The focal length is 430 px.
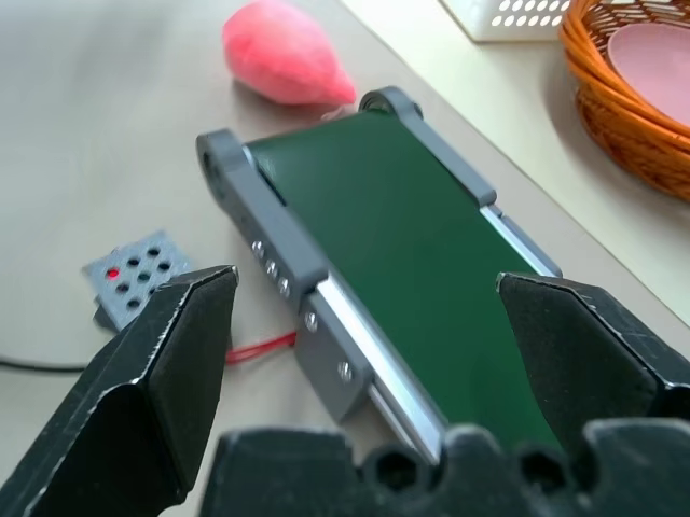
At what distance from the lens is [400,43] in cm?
38.6

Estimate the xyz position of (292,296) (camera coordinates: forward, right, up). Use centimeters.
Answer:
(16.9, -1.9, -1.6)

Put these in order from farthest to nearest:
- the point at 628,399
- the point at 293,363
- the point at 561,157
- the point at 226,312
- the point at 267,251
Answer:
the point at 561,157, the point at 293,363, the point at 267,251, the point at 226,312, the point at 628,399

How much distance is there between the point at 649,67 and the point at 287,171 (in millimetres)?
362

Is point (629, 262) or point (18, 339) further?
point (629, 262)

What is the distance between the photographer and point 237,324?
215mm

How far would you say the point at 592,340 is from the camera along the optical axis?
0.227ft

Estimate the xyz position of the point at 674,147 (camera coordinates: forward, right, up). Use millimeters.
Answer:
(266, 211, 70)

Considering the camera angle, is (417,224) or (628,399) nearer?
(628,399)

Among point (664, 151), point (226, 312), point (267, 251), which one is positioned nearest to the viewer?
point (226, 312)

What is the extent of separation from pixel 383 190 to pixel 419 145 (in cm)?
4.0

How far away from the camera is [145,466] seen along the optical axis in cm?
6.1

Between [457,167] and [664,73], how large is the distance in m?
0.293

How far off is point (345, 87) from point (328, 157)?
0.405ft

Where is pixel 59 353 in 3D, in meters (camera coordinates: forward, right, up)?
(0.191, -0.127, -0.044)

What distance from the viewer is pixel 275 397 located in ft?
0.645

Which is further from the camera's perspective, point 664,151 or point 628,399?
point 664,151

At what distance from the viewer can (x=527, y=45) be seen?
1.394 feet

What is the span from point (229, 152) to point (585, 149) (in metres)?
0.294

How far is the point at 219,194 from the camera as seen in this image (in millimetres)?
205

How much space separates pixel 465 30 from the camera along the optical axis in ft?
1.366

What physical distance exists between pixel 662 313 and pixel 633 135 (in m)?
0.121

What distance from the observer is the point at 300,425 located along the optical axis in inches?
7.50
